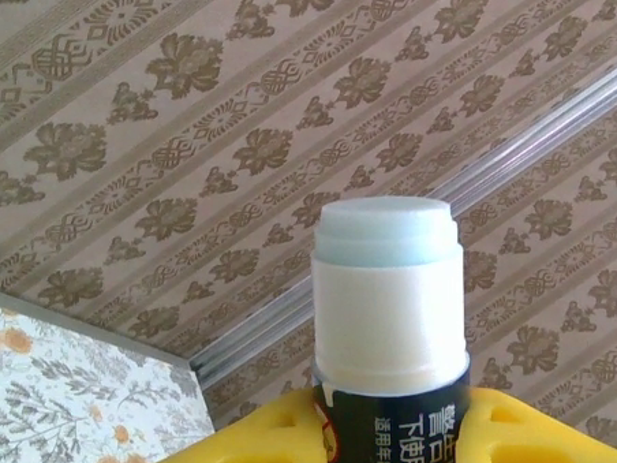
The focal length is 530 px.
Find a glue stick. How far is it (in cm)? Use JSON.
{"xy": [391, 366], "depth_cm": 7.4}
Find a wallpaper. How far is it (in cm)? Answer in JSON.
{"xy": [183, 77], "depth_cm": 49.5}
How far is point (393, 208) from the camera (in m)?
0.078
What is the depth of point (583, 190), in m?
0.785
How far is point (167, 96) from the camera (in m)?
0.499
